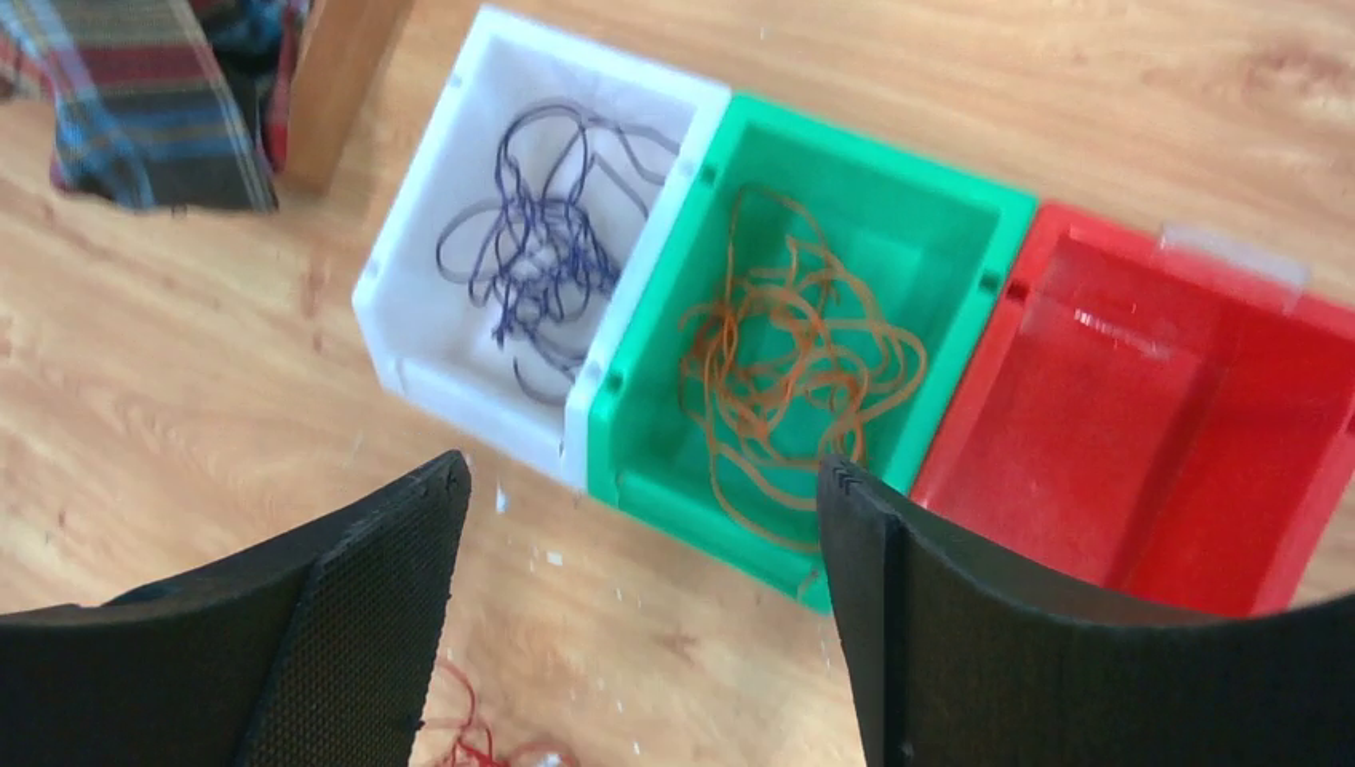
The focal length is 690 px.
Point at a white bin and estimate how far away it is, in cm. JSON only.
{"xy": [524, 63], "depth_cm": 30.6}
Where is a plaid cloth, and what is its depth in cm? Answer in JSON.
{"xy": [152, 71], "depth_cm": 30.0}
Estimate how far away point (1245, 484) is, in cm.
24.7
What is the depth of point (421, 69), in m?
0.39
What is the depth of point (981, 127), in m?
0.32
